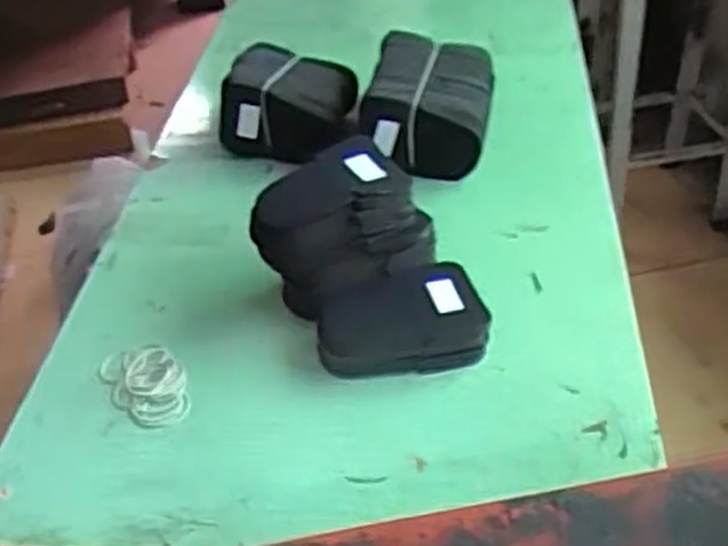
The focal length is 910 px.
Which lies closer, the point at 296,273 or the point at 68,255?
the point at 296,273

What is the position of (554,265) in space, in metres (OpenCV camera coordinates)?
(0.183, -0.007, 0.869)

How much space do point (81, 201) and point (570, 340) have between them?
4.596 ft

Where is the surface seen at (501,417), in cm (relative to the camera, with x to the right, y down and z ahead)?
(10.8, 11.4, 71.8)

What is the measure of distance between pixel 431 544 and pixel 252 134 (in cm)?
58.9

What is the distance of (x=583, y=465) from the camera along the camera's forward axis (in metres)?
0.68

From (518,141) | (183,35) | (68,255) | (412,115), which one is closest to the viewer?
(412,115)

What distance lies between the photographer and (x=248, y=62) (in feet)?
3.40

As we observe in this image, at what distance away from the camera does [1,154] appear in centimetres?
238.1

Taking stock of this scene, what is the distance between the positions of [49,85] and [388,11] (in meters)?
1.43

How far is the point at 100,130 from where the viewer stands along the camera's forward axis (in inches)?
89.03

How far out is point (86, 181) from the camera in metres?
2.02

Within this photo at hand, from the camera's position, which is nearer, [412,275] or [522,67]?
[412,275]

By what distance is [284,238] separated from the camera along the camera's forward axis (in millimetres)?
761

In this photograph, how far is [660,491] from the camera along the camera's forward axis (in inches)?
22.09

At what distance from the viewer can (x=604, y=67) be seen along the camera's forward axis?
6.644ft

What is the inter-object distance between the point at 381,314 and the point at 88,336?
0.27 meters

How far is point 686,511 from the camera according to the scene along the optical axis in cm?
55.2

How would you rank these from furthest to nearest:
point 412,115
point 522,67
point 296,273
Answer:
1. point 522,67
2. point 412,115
3. point 296,273

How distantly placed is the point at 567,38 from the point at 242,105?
50.9 centimetres

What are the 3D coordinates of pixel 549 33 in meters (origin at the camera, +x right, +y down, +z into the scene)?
(0.257, -0.332, 1.258)

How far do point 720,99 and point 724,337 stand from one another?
530mm
